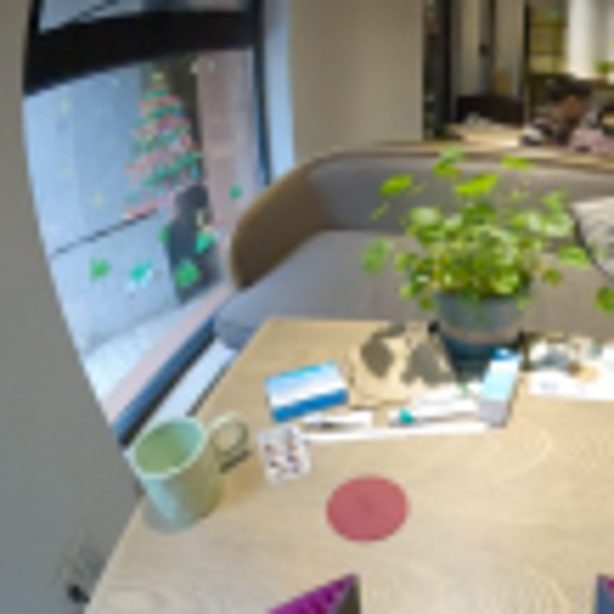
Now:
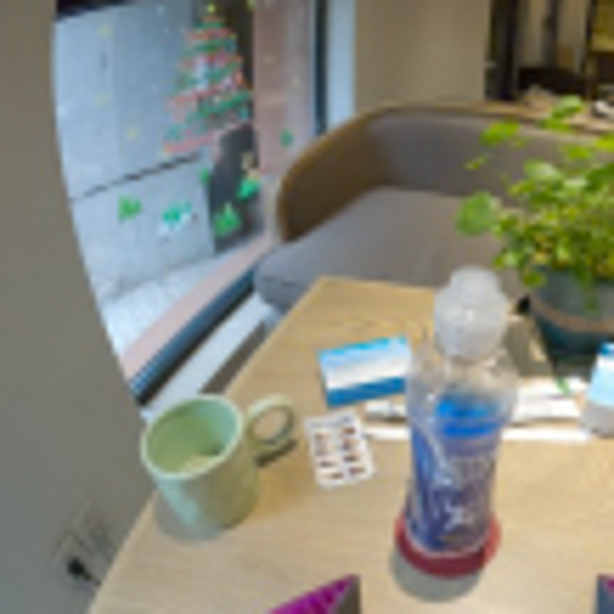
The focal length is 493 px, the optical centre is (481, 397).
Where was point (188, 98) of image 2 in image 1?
[144, 164]
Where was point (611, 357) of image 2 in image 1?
[502, 360]
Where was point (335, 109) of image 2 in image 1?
[278, 159]
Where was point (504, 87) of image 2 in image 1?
[443, 118]
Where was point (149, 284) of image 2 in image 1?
[119, 337]
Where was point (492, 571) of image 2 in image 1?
[402, 534]
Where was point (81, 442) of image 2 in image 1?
[73, 479]
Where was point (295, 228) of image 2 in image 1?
[248, 276]
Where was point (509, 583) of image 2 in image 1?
[415, 541]
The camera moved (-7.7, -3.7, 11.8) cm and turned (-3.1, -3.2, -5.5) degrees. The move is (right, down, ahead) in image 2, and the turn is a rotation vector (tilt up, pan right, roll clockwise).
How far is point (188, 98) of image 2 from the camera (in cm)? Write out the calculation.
Match in image 1: (144, 164)
Lens distortion: too large to triangulate
Estimated depth ≈ 91.3 cm
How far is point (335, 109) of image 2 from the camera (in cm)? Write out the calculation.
Match in image 1: (278, 159)
Lens distortion: too large to triangulate
Estimated depth ≈ 159.6 cm
